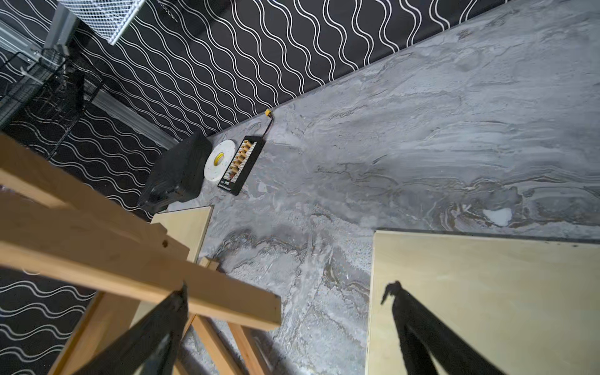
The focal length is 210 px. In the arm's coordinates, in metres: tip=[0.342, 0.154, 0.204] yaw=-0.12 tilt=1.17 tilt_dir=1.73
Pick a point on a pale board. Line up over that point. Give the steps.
Pale board: at (513, 293)
Going straight down, the gripper lands at: (387, 327)
Offset right in the image ≈ 0.113 m
Offset up in the image ≈ 0.023 m
Image right, in the arm's axes = (cos(yaw), sin(yaw)) = (cos(-0.12), sin(-0.12)) = (0.993, -0.120)
Image up, in the arm's axes = (-sin(yaw), cos(yaw)) = (0.120, 0.993)
Move = offset right × image right + offset up × image up = 0.113 × (0.993, -0.120) + 0.023 × (0.120, 0.993) = (0.115, 0.009) m
New position = tip + move = (0.342, 0.154) + (0.115, 0.009) = (0.457, 0.163) m
Distance to move = √(0.115² + 0.009²) = 0.115 m
Lined up to begin with (within 0.02 m)? 0.115 ≥ 0.02, so no
